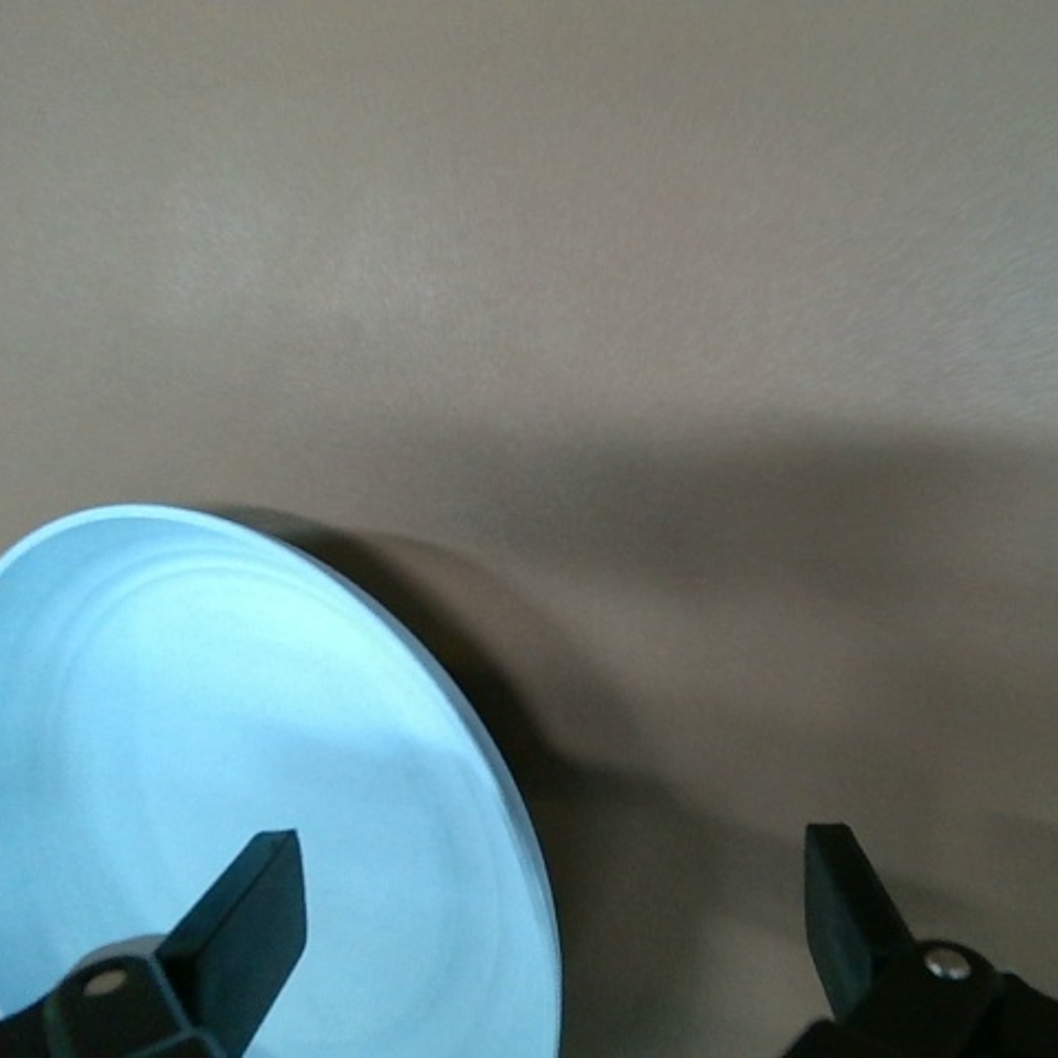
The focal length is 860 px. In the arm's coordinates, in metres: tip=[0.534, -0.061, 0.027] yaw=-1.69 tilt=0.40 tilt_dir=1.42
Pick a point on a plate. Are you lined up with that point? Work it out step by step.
Plate: pixel (162, 688)
Spot straight below the gripper: (621, 778)
Error right in the image ≈ -0.136 m
Error up in the image ≈ 0.009 m
Image right, in the arm's axes = (cos(yaw), sin(yaw)) = (cos(-1.69), sin(-1.69)) = (-0.119, -0.993)
Image up, in the arm's axes = (-sin(yaw), cos(yaw)) = (0.993, -0.119)
Move = error right × image right + error up × image up = -0.136 × (-0.119, -0.993) + 0.009 × (0.993, -0.119) = (0.025, 0.134) m
New position = tip + move = (0.534, -0.061) + (0.025, 0.134) = (0.559, 0.073) m
Distance to move = √(0.025² + 0.134²) = 0.136 m
Lined up (within 0.02 m)? 0.136 ≥ 0.02, so no
